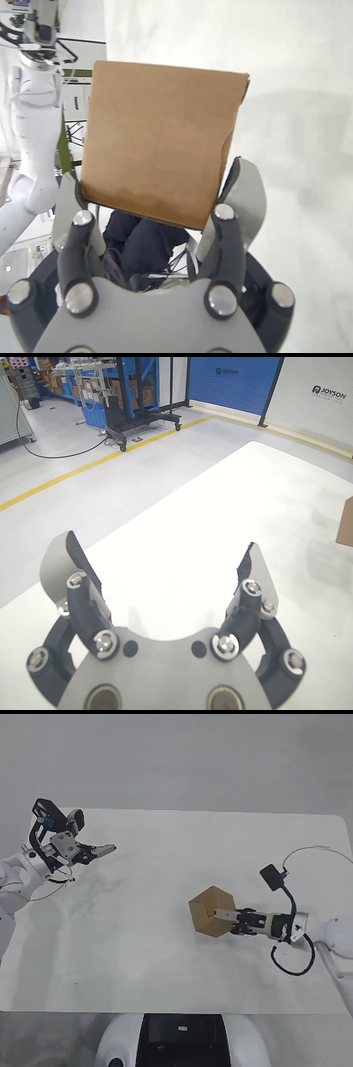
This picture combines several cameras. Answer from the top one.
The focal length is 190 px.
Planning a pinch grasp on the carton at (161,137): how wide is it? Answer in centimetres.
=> Roughly 8.0 cm
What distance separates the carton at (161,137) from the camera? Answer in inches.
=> Roughly 4.0 in
